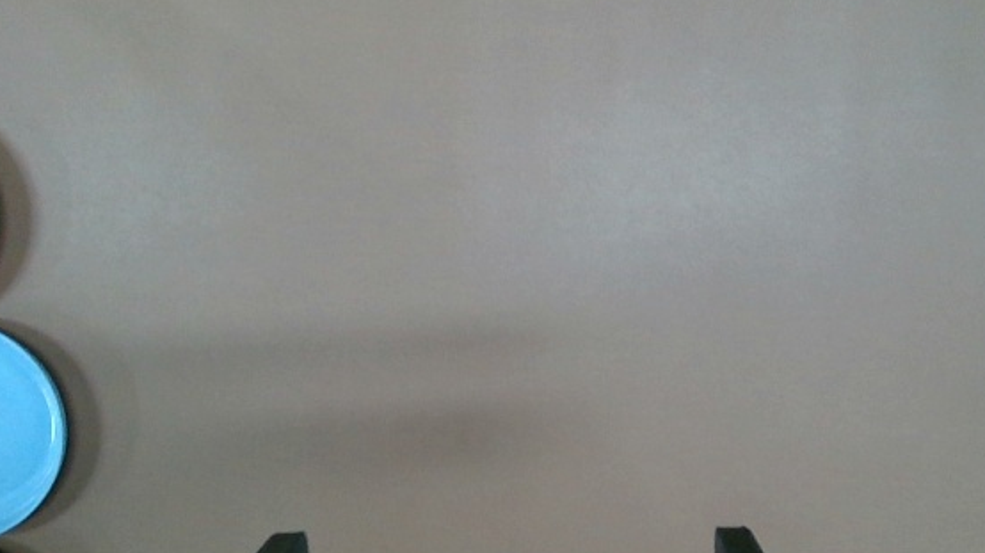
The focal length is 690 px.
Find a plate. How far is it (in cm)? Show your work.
Pixel: (25, 404)
Opposite edges: (26, 351), (26, 518)
Apparent size = 518 - 351 = 167 px
Real size: about 14.7 cm
Depth = focal length * real size / apparent size = 690 * 14.7 / 167 = 60.7 cm
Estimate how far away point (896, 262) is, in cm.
59.8
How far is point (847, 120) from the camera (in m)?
0.590
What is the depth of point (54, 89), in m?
0.600
